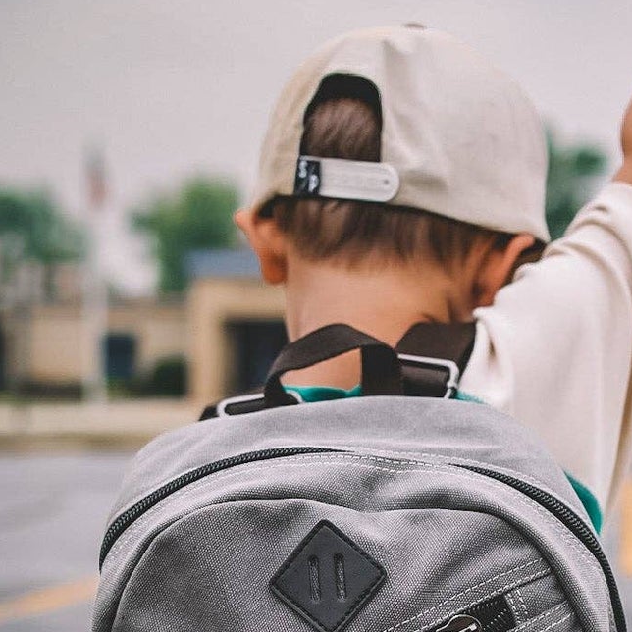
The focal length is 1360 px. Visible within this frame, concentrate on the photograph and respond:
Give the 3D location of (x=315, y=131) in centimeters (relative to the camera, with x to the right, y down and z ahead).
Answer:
(0, -24, 180)

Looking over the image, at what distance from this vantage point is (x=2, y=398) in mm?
46937

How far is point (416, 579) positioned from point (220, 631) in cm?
22

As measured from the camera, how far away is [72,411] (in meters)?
35.4

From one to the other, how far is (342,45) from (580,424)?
0.59 meters

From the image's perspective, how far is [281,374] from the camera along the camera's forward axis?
5.27ft

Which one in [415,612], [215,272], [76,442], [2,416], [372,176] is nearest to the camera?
[415,612]

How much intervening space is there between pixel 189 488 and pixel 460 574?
0.32 meters

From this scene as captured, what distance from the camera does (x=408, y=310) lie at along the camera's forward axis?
1772 millimetres

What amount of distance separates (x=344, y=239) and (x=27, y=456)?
17291 mm

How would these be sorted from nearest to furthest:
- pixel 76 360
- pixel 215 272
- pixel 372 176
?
1. pixel 372 176
2. pixel 215 272
3. pixel 76 360

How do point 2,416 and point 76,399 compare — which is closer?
point 2,416

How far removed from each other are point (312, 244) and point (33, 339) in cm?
5437

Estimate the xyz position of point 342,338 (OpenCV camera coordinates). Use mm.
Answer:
(32, 27, 1612)

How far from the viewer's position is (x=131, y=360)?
57.3m

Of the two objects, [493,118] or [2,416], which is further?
[2,416]

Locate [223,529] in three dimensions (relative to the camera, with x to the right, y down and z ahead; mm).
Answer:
(-100, 230, 1451)

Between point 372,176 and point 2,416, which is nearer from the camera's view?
point 372,176

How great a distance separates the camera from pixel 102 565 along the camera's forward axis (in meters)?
1.56

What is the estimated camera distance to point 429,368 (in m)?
1.64

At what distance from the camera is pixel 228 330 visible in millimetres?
42423

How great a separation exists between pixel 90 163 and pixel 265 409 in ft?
102

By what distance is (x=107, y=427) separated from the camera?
1046 inches
